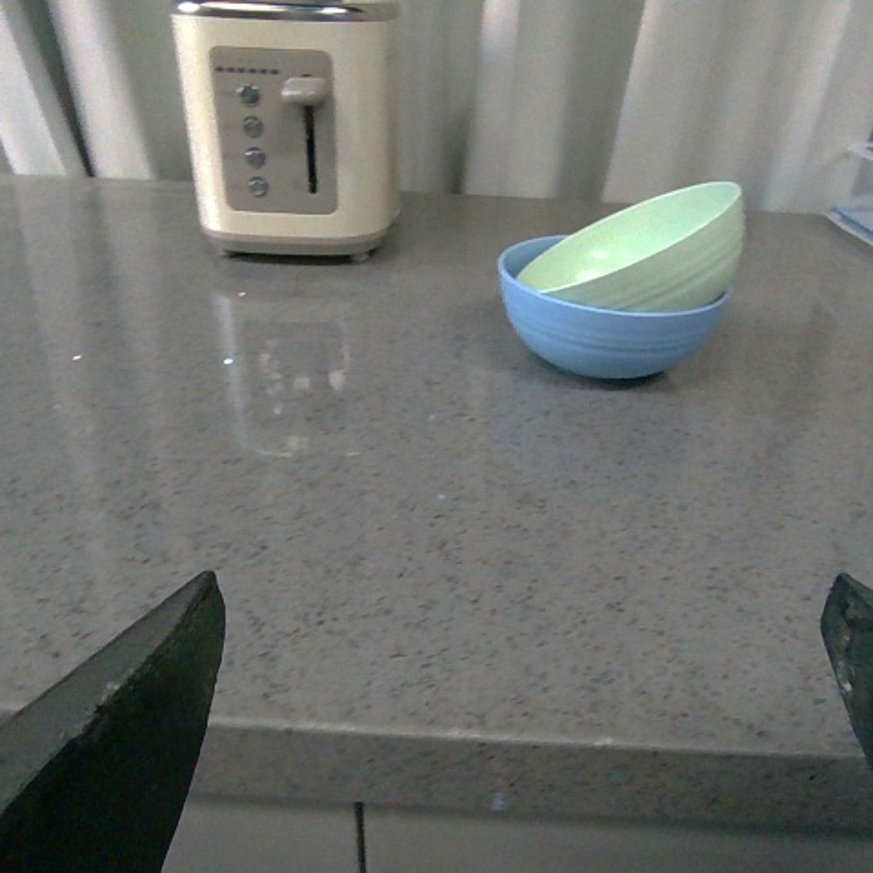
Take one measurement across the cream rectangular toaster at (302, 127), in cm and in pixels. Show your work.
True span ≈ 15.0 cm
Opposite edges: (188, 127), (395, 127)
Span in pixels = 395 − 188 = 207 px
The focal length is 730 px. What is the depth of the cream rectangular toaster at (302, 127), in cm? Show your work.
Distance from the camera = focal length × true span ÷ span in pixels = 730 × 15.0 ÷ 207 = 52.9 cm
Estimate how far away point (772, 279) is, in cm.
60.8
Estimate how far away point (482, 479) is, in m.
0.344
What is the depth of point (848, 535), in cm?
32.0
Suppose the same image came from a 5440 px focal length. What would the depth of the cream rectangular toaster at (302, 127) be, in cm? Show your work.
Distance from the camera = focal length × true span ÷ span in pixels = 5440 × 15.0 ÷ 207 = 394.2 cm
